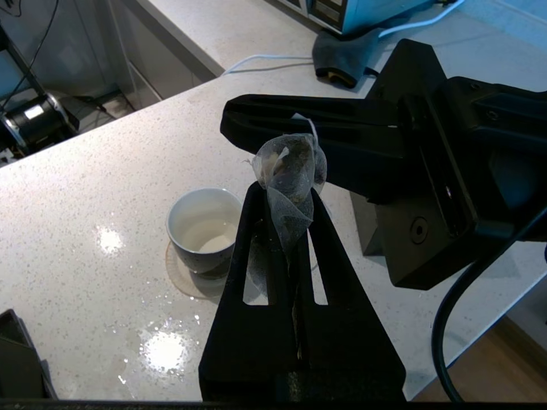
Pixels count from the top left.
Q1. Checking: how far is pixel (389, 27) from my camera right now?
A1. about 82 centimetres

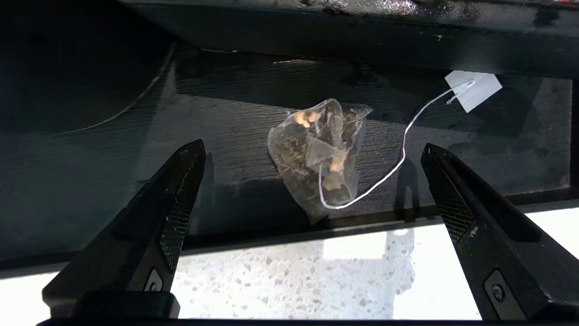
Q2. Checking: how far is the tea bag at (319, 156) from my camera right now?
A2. about 13 centimetres

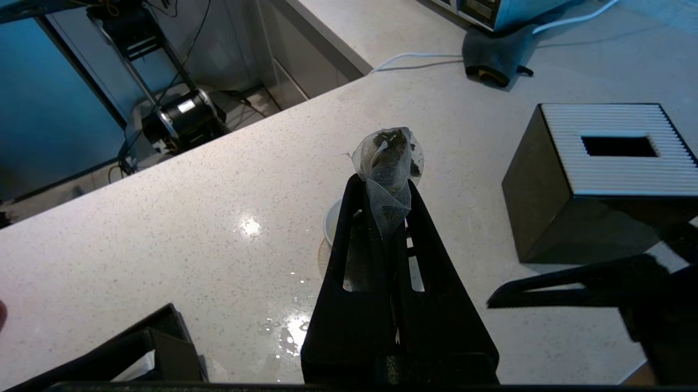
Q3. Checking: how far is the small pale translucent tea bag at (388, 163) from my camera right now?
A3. about 12 centimetres

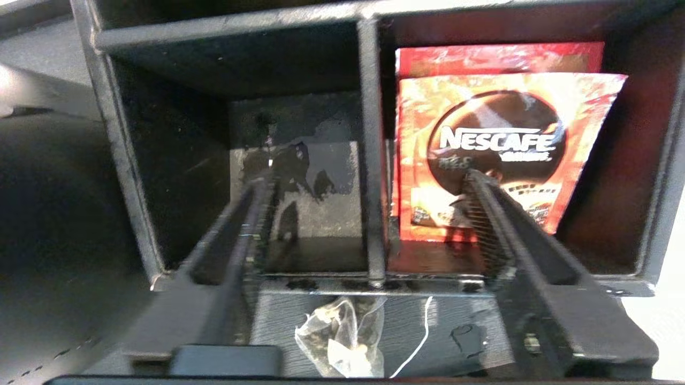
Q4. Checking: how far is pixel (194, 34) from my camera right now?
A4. about 11 centimetres

